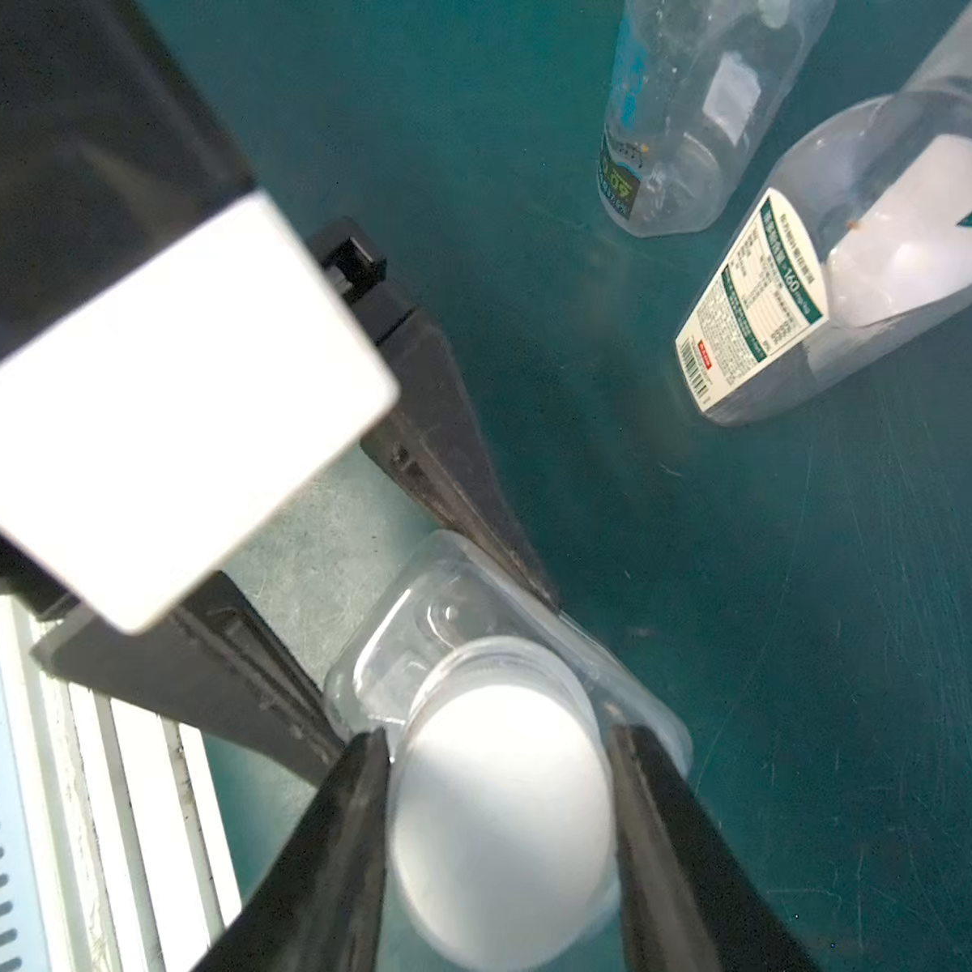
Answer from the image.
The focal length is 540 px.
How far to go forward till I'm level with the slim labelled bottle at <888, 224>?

Estimated 9.2 cm.

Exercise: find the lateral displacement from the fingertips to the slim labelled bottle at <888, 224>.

For the slim labelled bottle at <888, 224>: 10.6 cm to the right.

